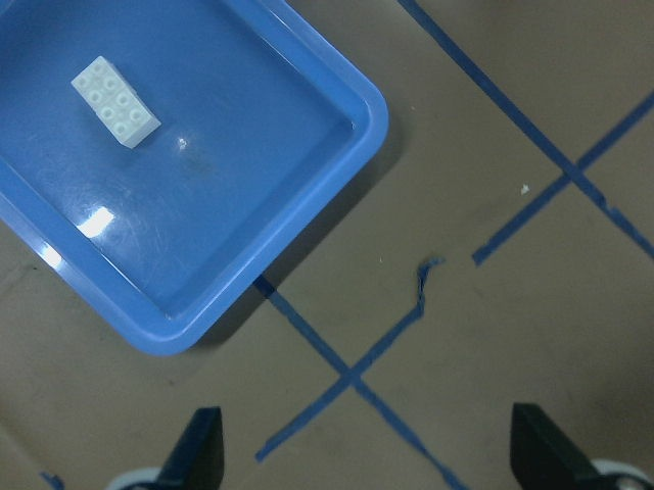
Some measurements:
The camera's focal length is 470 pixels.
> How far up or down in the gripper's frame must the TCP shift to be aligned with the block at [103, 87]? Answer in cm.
In the gripper's frame, the vertical correction needed to align with the block at [103, 87] is 16.1 centimetres up.
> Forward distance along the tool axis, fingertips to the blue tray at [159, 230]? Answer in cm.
For the fingertips to be even with the blue tray at [159, 230], the arm must advance 22.9 centimetres.
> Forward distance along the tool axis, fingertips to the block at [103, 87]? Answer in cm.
For the fingertips to be even with the block at [103, 87], the arm must advance 22.2 centimetres.
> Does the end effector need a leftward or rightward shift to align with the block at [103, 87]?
In this image, the block at [103, 87] sits on the gripper's left.
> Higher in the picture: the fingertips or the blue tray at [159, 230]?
In the picture, the blue tray at [159, 230] appears higher than the fingertips.
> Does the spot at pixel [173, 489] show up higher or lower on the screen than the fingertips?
In the frame, the spot at pixel [173, 489] appears lower than the fingertips.
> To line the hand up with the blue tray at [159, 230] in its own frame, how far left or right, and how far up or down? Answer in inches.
Aligning the claw with the blue tray at [159, 230] in the gripper's frame takes 5.9 inches to the left and 1.9 inches up.
